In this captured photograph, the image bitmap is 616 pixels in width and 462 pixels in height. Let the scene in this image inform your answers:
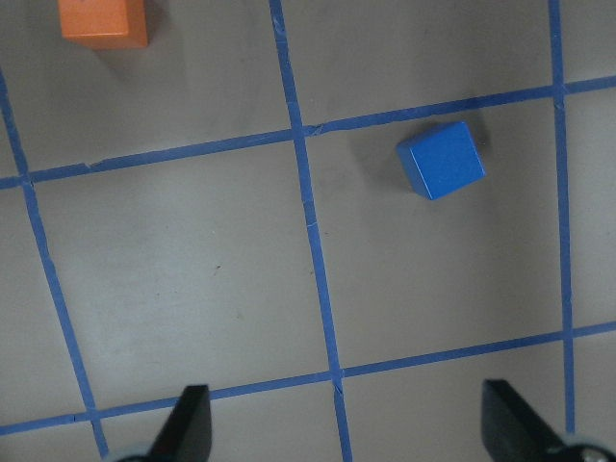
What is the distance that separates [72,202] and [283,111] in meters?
0.206

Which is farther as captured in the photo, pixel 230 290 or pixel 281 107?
pixel 230 290

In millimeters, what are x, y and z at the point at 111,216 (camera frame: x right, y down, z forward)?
(-180, -14, 406)

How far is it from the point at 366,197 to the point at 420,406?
225mm

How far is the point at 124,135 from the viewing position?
392 mm

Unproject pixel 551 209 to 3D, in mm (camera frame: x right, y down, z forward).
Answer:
(228, -21, 423)

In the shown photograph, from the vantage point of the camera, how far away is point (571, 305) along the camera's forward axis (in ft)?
1.457

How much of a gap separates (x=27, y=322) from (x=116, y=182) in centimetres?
16.4

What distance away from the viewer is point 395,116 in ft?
1.307

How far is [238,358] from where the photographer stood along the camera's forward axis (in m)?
0.440

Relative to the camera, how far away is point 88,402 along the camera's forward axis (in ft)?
1.451

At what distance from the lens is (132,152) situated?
0.395 m

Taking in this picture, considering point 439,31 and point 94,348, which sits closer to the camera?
point 439,31

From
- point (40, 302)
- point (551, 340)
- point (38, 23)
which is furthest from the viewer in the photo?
point (551, 340)

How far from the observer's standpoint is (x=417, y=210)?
41.7 centimetres

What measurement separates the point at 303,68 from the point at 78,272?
0.277m

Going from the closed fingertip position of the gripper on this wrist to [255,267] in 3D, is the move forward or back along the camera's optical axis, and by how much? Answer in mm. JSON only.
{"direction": "forward", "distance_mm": 262}

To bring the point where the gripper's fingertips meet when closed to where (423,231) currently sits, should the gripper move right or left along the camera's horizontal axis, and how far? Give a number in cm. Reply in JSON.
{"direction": "right", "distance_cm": 9.5}

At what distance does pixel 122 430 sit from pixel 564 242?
474mm

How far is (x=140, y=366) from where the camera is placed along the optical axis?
17.21 inches

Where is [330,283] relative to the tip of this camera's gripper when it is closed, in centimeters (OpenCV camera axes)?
(0.8, -0.7, 26.8)

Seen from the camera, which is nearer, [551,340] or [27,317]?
[27,317]

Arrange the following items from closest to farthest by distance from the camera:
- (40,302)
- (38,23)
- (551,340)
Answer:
(38,23)
(40,302)
(551,340)

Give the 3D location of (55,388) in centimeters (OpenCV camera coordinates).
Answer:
(-25.0, 15.5, 43.8)

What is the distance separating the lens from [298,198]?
1.346 ft

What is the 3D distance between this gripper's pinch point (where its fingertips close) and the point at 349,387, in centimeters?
31.0

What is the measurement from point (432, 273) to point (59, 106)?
368mm
